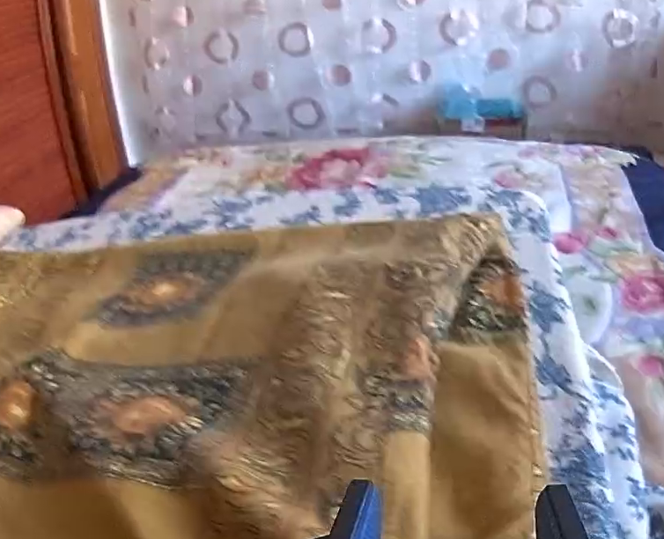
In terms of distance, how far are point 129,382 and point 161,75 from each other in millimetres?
2292

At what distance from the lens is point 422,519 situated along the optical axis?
164 millimetres

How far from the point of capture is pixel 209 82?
87.42 inches

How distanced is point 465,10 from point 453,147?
2.739ft

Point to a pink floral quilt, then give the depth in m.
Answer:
(646,301), 0.717 m

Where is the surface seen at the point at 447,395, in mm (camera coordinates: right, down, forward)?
(52, 57, 238)

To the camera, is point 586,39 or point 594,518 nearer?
point 594,518

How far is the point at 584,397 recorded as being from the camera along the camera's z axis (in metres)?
0.224

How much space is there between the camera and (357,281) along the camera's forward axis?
0.952 ft

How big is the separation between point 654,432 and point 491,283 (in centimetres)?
35.8

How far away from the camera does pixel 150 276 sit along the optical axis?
393 mm

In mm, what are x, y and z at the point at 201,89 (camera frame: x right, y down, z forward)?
(-595, -788, 2245)

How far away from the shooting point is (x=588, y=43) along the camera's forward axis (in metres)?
1.771

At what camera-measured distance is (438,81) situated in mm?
2036

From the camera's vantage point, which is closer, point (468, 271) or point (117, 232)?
point (468, 271)

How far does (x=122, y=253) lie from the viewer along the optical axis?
442mm

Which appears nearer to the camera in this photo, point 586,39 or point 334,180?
point 334,180

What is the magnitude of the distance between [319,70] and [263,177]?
0.935 meters
